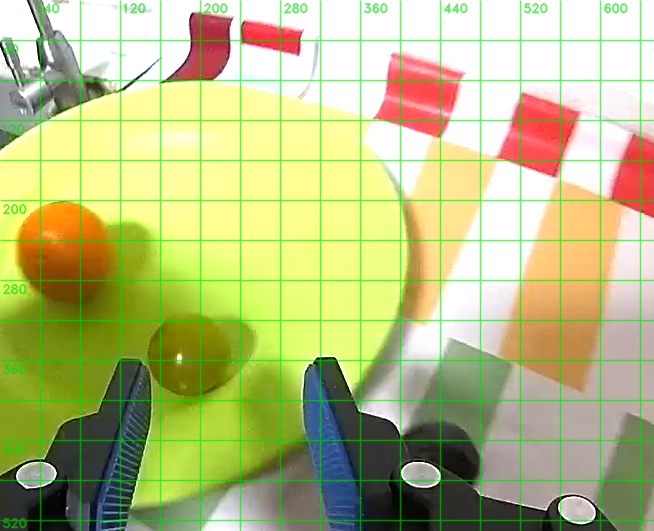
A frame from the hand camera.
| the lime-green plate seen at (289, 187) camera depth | 239 millimeters. |
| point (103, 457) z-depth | 81 millimeters. |
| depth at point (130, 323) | 203 millimeters. |
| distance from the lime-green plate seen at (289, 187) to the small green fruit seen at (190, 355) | 97 millimeters. |
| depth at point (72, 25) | 373 millimeters. |
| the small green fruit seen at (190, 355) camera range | 173 millimeters. |
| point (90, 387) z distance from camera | 184 millimeters. |
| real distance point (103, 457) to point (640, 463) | 184 millimeters. |
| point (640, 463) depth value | 168 millimeters. |
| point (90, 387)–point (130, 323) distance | 31 millimeters. |
